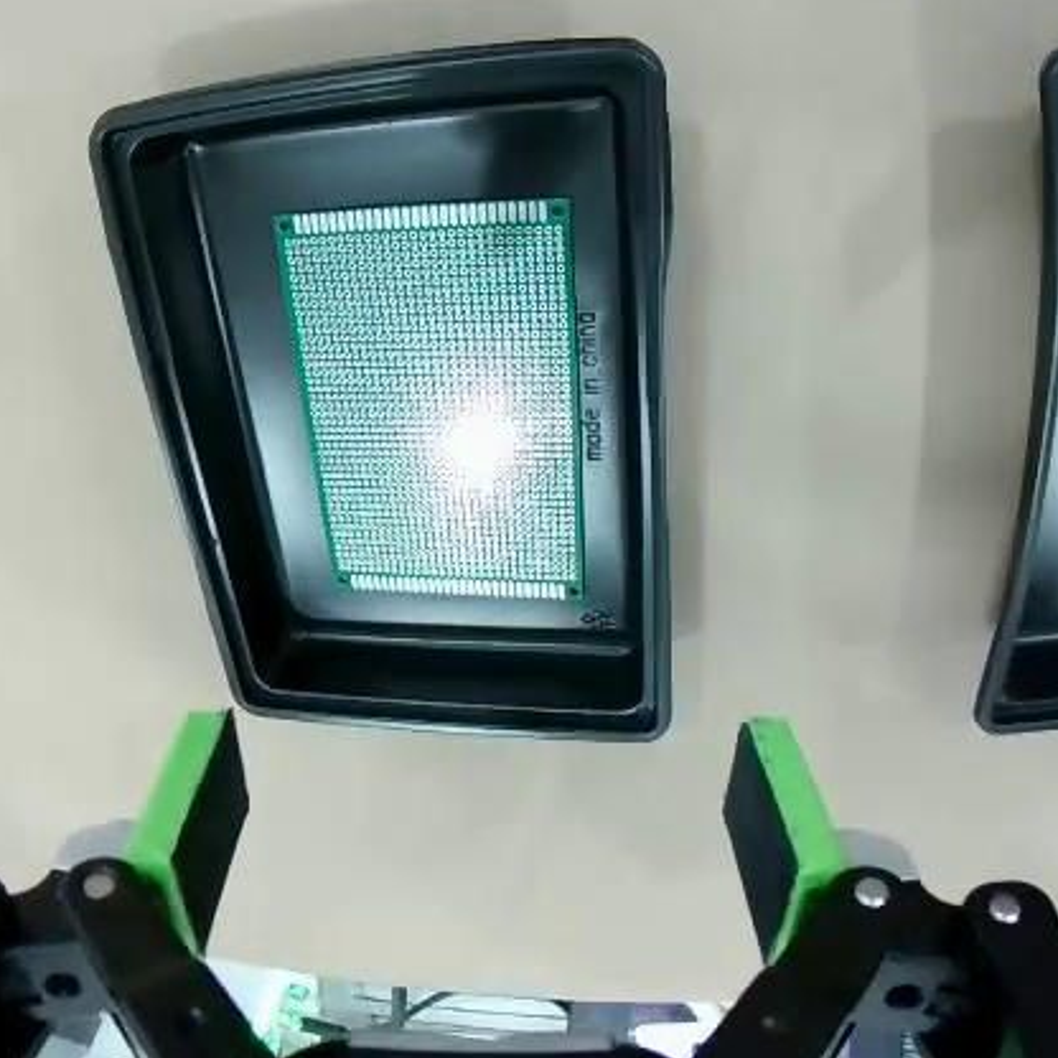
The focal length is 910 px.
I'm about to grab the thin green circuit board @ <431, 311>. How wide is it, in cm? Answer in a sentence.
The width of the thin green circuit board @ <431, 311> is 7.7 cm.
